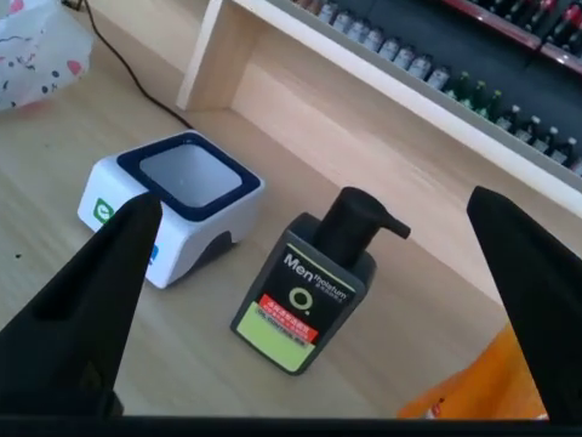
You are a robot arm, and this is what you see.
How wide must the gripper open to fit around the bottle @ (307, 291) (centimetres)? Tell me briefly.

Maybe 6.0 centimeters.

